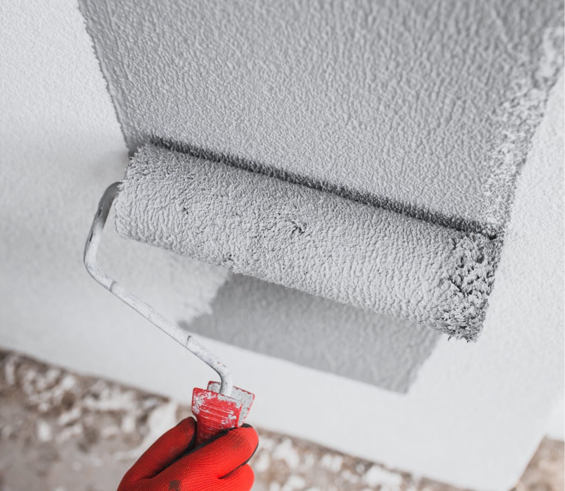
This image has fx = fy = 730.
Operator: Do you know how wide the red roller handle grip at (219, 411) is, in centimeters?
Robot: 3.3 centimeters
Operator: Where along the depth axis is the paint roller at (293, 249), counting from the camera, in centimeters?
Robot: 45.4 centimeters
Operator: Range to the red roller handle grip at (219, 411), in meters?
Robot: 0.484 meters
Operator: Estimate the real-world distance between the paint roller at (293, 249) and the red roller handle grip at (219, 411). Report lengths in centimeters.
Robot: 12.2 centimeters
